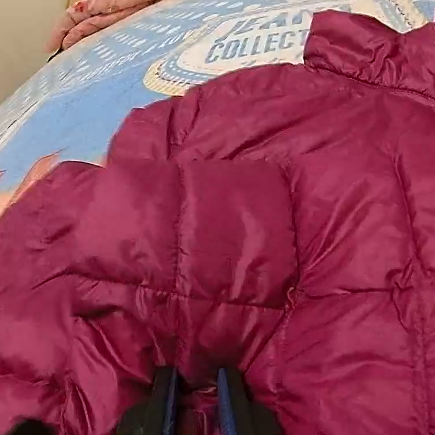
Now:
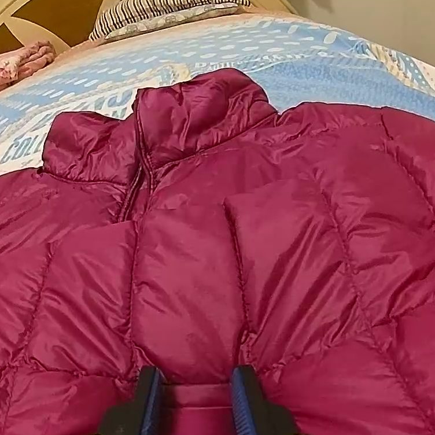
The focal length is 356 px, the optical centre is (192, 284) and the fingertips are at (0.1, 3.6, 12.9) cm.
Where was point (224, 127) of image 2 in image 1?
out of view
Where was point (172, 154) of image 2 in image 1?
out of view
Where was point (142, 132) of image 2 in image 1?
out of view
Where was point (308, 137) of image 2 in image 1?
out of view
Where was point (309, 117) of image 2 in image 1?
out of view
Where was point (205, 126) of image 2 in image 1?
out of view
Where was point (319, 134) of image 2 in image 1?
out of view
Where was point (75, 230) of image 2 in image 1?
[419, 137]
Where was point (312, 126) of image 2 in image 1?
out of view
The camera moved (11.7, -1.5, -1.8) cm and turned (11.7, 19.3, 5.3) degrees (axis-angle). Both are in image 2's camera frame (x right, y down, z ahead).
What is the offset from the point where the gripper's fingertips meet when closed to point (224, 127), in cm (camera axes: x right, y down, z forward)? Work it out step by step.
In image 1: out of view, so can't triangulate
Estimated depth ~ 22.0 cm
Right of the camera ~ 2.1 cm
Down from the camera ~ -10.4 cm
Offset = (right, down, depth) - fingertips = (2.1, -10.4, 22.0) - (0.1, 3.6, 12.9) = (2.0, -14.0, 9.1) cm
Between the fingers? no
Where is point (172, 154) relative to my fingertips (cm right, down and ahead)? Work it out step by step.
In image 1: out of view, so can't triangulate
Estimated depth ~ 21.0 cm
Right of the camera ~ -1.3 cm
Down from the camera ~ -8.1 cm
Offset = (right, down, depth) - fingertips = (-1.3, -8.1, 21.0) - (0.1, 3.6, 12.9) = (-1.4, -11.7, 8.1) cm
Between the fingers? no
